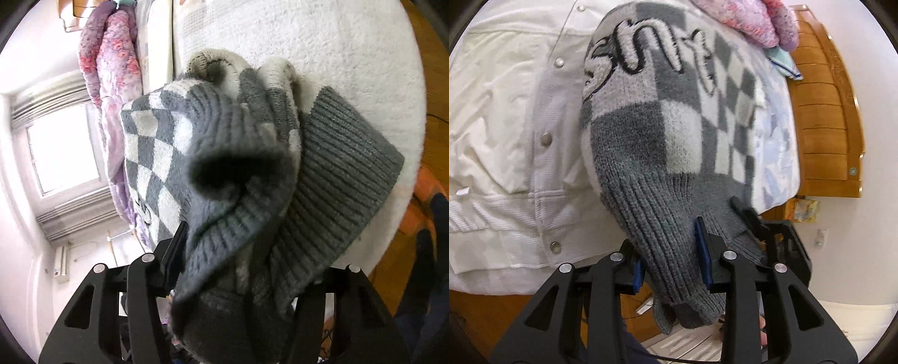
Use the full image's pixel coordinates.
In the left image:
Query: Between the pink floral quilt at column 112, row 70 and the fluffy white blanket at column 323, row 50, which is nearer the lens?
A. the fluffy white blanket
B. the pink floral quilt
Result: A.
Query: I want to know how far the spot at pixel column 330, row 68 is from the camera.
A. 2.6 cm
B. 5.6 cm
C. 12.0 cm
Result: C.
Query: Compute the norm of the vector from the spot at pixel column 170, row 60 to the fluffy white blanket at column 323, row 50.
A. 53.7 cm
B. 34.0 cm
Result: B.
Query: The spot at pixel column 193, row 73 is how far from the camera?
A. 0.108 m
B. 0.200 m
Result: A.
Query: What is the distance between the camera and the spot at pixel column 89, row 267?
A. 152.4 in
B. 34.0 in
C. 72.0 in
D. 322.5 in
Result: C.
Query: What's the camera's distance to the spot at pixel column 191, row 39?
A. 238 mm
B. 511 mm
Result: A.
